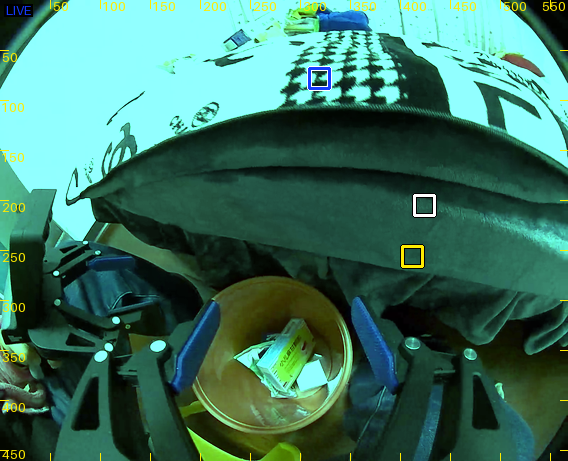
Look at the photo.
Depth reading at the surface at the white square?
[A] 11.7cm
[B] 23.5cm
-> [A]
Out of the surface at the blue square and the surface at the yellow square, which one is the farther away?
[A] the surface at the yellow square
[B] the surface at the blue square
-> [A]
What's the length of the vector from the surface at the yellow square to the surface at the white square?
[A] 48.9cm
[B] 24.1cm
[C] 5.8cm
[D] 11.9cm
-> [C]
